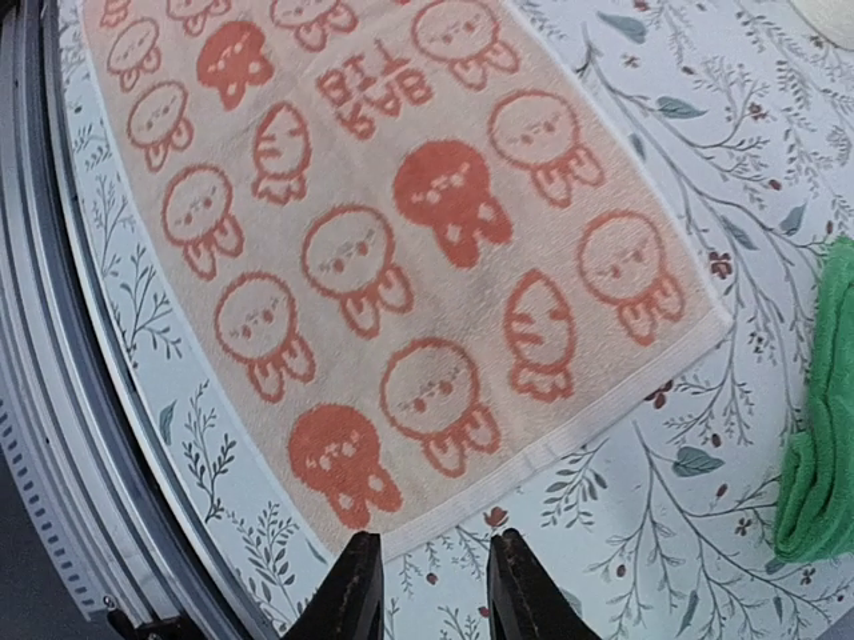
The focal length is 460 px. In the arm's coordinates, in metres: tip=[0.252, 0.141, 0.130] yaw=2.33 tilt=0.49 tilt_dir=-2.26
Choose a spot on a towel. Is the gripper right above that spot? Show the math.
Towel: at (434, 279)
Where the gripper would land: (450, 436)
Offset right in the image ≈ -0.006 m
Offset up in the image ≈ 0.076 m
Image right, in the arm's axes = (cos(yaw), sin(yaw)) = (cos(2.33), sin(2.33)) = (-0.688, 0.725)
Image up, in the arm's axes = (-sin(yaw), cos(yaw)) = (-0.725, -0.688)
Move = offset right × image right + offset up × image up = -0.006 × (-0.688, 0.725) + 0.076 × (-0.725, -0.688) = (-0.051, -0.057) m
Target = tip + move = (0.252, 0.141) + (-0.051, -0.057) = (0.201, 0.084) m
Length of the move = √((-0.051)² + (-0.057)²) = 0.076 m
Lined up (within 0.02 m)? 0.076 ≥ 0.02, so no
